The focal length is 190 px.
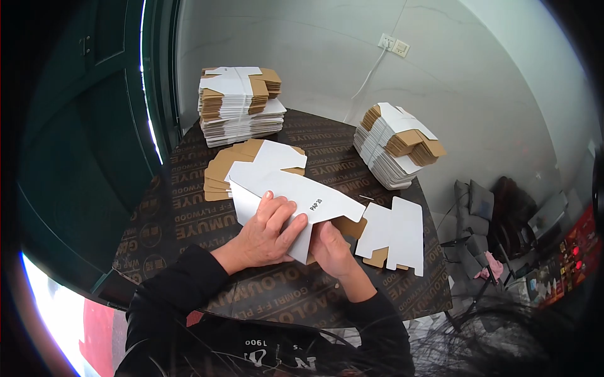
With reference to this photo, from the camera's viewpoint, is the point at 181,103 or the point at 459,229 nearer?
the point at 181,103

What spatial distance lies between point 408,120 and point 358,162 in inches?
9.43

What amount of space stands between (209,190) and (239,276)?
22.2 cm

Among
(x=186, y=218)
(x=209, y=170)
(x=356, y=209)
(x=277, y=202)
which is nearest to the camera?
(x=277, y=202)

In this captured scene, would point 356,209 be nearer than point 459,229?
Yes

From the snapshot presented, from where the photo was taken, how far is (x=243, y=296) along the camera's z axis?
1.038ft

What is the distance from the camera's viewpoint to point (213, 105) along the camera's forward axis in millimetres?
417

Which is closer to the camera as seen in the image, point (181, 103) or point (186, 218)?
point (186, 218)

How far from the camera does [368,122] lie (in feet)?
1.996

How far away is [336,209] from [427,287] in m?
0.405

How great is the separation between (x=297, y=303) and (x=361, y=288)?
0.451 ft

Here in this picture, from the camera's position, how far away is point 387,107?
575 mm

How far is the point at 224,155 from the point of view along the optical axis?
19.86 inches

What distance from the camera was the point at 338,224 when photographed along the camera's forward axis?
348 millimetres

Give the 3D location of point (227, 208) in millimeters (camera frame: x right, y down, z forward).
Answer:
(-201, 40, 424)

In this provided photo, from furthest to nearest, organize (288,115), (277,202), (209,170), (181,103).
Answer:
(181,103) > (288,115) > (209,170) > (277,202)

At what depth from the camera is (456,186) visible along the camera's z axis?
136.1 cm

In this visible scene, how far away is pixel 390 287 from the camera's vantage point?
410 millimetres

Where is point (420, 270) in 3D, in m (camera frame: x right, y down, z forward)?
(0.281, 0.207, 0.418)

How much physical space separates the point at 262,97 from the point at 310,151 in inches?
9.66

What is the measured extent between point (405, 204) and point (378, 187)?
0.109 m

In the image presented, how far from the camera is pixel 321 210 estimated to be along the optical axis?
11.18 inches

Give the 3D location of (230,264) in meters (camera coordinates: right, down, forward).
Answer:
(-0.137, 0.123, 0.286)
